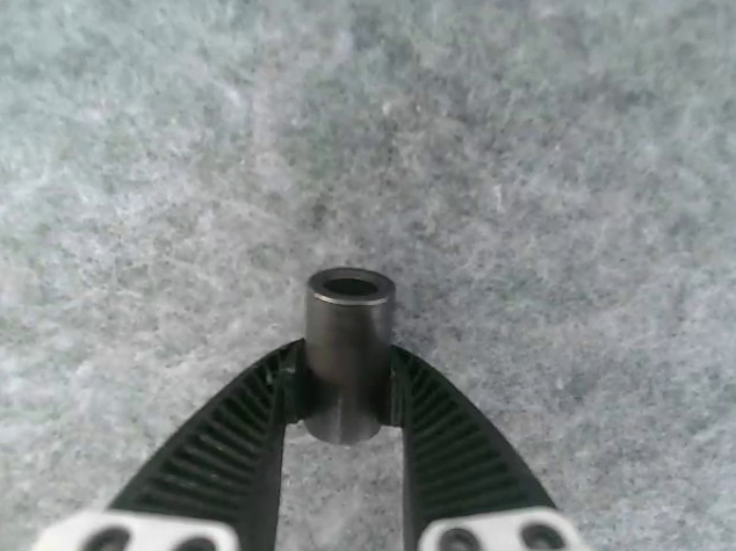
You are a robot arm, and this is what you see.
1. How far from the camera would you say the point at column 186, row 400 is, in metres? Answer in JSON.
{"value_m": 0.135}
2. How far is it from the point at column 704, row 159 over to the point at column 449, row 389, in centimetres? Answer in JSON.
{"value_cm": 7.4}
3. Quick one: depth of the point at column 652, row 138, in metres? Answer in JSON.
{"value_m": 0.111}
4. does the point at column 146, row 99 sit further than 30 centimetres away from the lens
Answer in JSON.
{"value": false}
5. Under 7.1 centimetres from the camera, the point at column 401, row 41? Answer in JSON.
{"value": false}
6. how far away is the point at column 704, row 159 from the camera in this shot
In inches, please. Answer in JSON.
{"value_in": 4.4}
